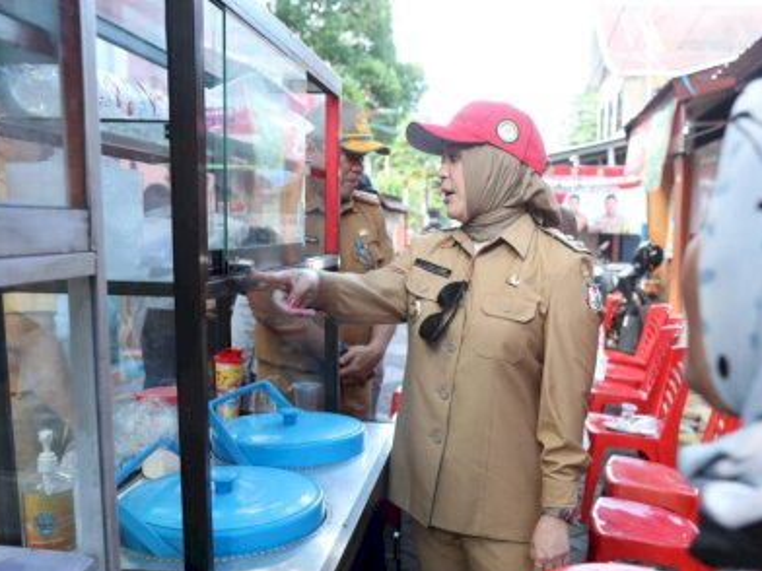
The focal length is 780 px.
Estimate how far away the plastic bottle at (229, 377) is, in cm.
226.2
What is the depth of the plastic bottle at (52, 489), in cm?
138.2
